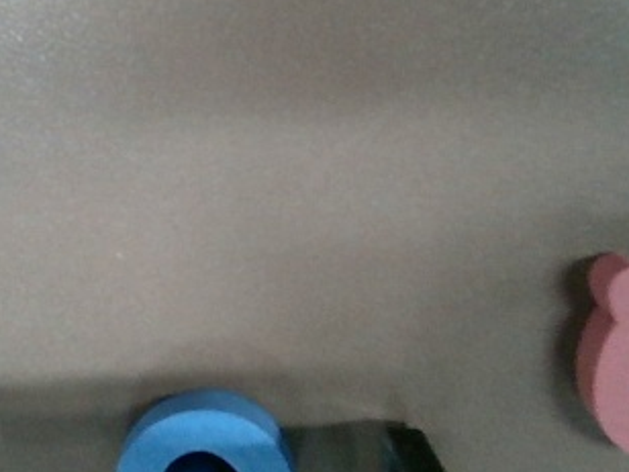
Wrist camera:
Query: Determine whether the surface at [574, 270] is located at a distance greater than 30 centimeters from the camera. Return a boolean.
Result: false
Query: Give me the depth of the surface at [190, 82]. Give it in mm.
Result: The depth is 132 millimeters.
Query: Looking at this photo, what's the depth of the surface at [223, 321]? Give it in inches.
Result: Looks like 5.7 inches.
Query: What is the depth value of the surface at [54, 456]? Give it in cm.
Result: I'd estimate 15.3 centimeters.
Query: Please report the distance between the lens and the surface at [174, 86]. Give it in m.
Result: I'd say 0.132 meters.
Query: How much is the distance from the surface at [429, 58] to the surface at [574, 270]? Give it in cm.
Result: roughly 4.5 centimeters
